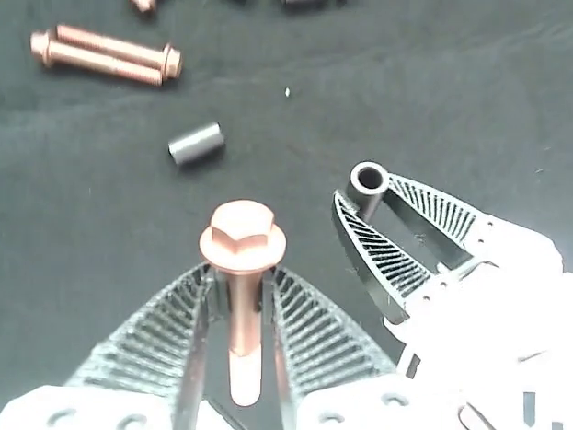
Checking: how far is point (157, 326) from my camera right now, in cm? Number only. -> 9.5
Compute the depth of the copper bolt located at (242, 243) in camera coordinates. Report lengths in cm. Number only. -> 10.6
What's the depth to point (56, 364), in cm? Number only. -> 27.3
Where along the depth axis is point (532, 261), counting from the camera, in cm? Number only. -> 18.7
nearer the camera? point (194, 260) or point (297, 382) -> point (297, 382)
